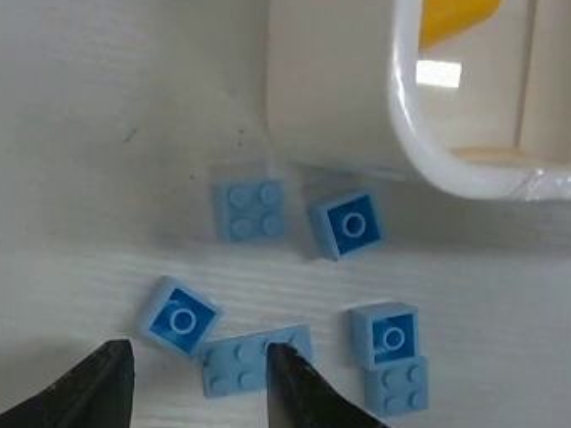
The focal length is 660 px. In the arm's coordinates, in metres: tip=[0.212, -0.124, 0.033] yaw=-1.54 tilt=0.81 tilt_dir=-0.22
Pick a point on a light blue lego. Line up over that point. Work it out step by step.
Light blue lego: at (180, 316)
Where the gripper would land: (189, 338)
Offset right in the picture ~ -0.002 m
Offset up in the picture ~ 0.006 m
Picture right, in the arm's axes = (cos(yaw), sin(yaw)) = (cos(-1.54), sin(-1.54)) = (0.031, -1.000)
Picture up, in the arm's axes = (-sin(yaw), cos(yaw)) = (1.000, 0.031)
Move = offset right * picture right + offset up * picture up = -0.002 * (0.031, -1.000) + 0.006 * (1.000, 0.031) = (0.006, 0.002) m
New position = tip + move = (0.212, -0.124) + (0.006, 0.002) = (0.218, -0.122) m
Length of the move = sqrt(0.006**2 + 0.002**2) = 0.006 m
Already lined up (within 0.02 m)? 0.006 < 0.02, so yes
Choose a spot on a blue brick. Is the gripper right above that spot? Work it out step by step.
Blue brick: at (348, 225)
Where the gripper would land: (189, 338)
Offset right in the picture ~ 0.045 m
Offset up in the picture ~ 0.029 m
Picture right, in the arm's axes = (cos(yaw), sin(yaw)) = (cos(-1.54), sin(-1.54)) = (0.031, -1.000)
Picture up, in the arm's axes = (-sin(yaw), cos(yaw)) = (1.000, 0.031)
Move = offset right * picture right + offset up * picture up = 0.045 * (0.031, -1.000) + 0.029 * (1.000, 0.031) = (0.030, -0.044) m
New position = tip + move = (0.212, -0.124) + (0.030, -0.044) = (0.242, -0.168) m
Length of the move = sqrt(0.030**2 + (-0.044)**2) = 0.053 m
Lined up (within 0.02 m)? 0.053 >= 0.02, so no
